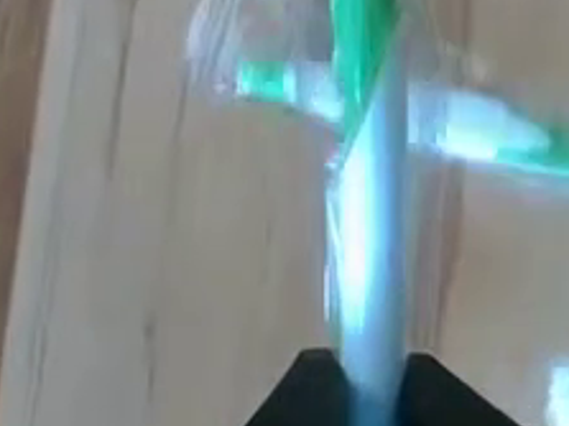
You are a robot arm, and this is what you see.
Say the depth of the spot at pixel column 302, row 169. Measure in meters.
0.194 meters
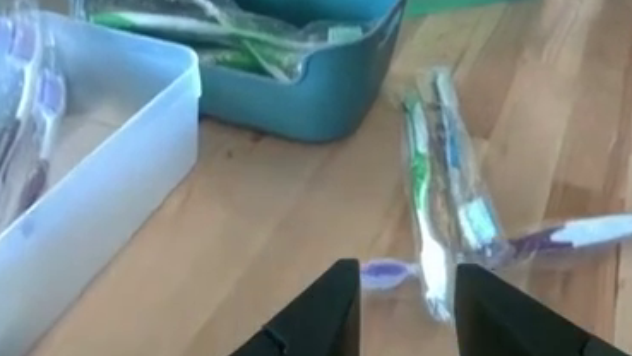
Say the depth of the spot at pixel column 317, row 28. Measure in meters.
0.394 meters
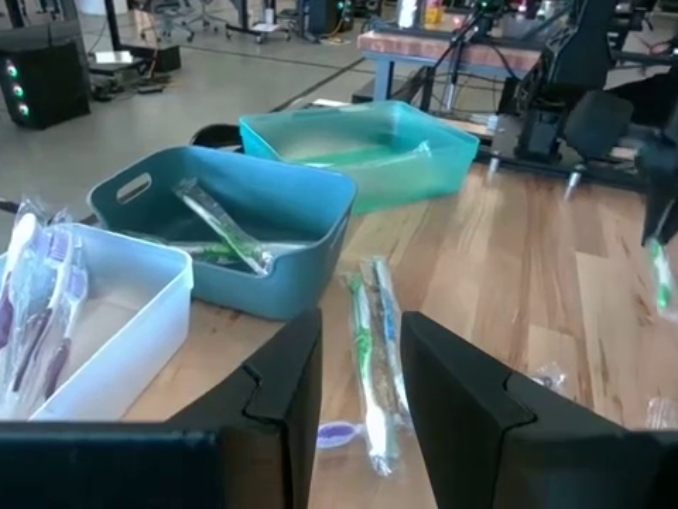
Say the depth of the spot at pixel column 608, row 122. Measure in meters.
0.376 meters
